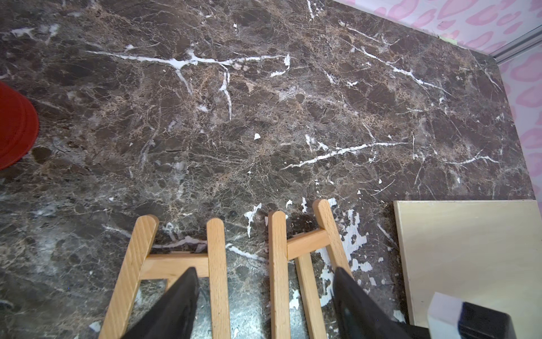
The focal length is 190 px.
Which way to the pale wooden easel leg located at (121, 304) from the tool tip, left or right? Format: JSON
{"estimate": "left"}
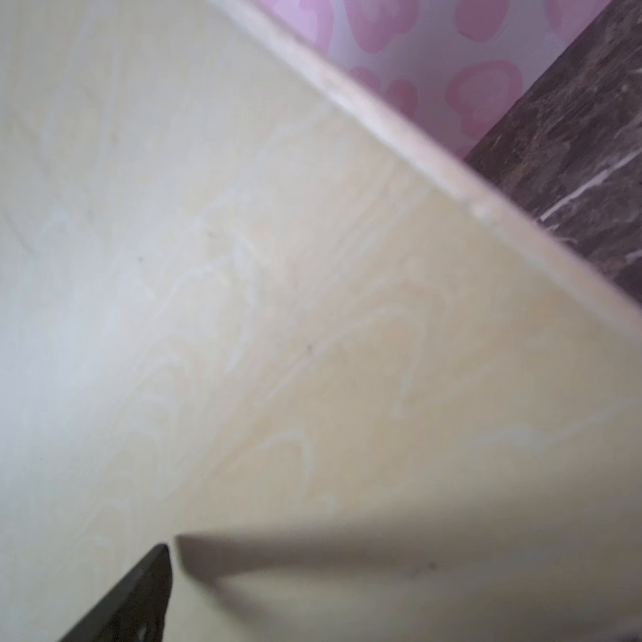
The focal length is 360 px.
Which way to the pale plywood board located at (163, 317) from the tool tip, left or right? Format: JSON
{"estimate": "left"}
